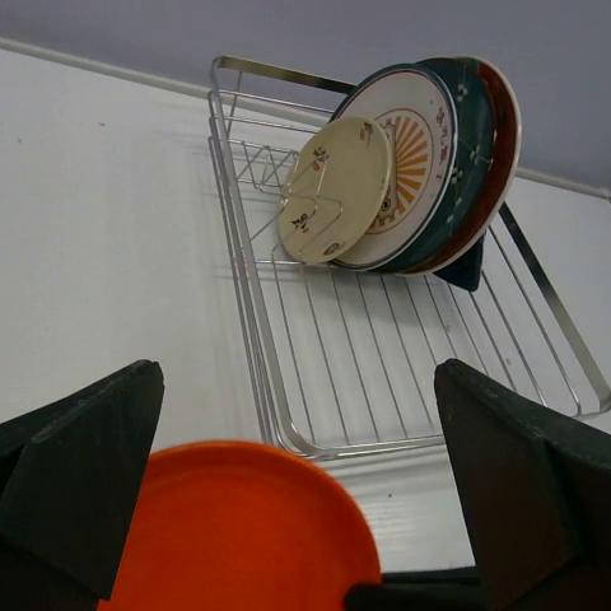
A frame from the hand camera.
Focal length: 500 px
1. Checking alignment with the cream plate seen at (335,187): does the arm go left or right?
Confirmed: right.
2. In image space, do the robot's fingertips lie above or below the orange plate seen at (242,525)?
The robot's fingertips appear above the orange plate seen at (242,525) in the picture.
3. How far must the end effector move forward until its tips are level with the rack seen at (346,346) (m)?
Looks like 0.197 meters.
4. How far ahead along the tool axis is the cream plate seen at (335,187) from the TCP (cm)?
Approx. 31.9 centimeters.
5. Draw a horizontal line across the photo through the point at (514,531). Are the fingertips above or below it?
The fingertips appear above the point at (514,531) in the photo.
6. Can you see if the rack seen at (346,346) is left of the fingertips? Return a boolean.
false
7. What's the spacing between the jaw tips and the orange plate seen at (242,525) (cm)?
11.3 centimeters in a straight line.
